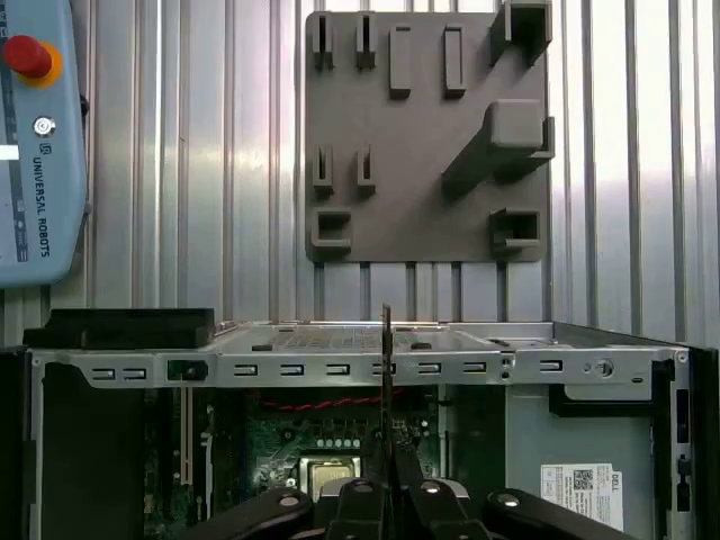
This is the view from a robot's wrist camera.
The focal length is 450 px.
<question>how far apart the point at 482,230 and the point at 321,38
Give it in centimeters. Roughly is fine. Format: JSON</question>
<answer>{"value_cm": 22}</answer>
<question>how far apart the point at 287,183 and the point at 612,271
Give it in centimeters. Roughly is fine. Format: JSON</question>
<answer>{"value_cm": 29}</answer>
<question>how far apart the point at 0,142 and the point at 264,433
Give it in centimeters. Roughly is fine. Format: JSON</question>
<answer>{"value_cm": 31}</answer>
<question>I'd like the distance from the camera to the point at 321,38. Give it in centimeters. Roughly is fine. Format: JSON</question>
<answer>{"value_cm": 38}</answer>
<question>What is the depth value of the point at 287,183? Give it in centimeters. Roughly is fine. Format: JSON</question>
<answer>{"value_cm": 38}</answer>
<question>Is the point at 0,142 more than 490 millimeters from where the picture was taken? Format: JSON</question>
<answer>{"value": false}</answer>
